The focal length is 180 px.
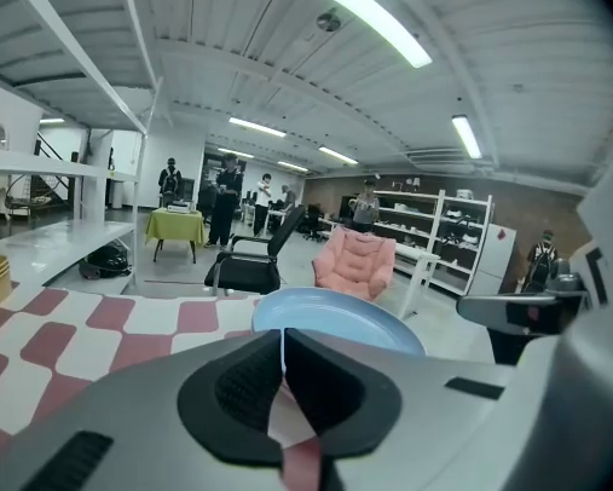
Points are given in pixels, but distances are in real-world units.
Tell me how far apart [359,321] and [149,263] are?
97.37 inches

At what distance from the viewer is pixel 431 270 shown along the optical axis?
2087 millimetres

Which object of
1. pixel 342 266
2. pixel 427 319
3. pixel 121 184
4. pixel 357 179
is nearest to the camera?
pixel 342 266

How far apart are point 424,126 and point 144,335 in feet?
13.296

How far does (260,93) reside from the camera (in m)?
2.537

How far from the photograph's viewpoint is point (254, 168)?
5.244m

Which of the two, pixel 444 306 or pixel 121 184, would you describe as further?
pixel 121 184

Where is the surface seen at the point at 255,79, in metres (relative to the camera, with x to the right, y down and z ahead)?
(-0.696, -2.561, 2.119)

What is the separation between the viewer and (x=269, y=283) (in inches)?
45.26

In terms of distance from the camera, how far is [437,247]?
11.693 feet

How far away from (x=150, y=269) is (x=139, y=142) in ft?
13.427

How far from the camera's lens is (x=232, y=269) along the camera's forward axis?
4.047ft

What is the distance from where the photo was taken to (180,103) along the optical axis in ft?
8.849

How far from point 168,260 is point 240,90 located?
303.2 centimetres

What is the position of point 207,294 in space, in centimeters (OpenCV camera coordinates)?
(-96.5, 49.2, 159.7)

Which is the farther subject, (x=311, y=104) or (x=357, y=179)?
(x=357, y=179)

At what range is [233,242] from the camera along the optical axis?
1472mm

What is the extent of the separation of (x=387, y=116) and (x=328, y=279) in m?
3.076

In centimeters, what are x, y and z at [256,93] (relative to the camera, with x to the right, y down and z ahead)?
(-78.6, -265.7, 253.0)

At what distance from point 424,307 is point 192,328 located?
306.8cm

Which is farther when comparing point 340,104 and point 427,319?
point 340,104

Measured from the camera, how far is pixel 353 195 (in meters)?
5.479

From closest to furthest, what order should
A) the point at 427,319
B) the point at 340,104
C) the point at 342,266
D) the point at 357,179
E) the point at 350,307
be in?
1. the point at 350,307
2. the point at 342,266
3. the point at 427,319
4. the point at 340,104
5. the point at 357,179
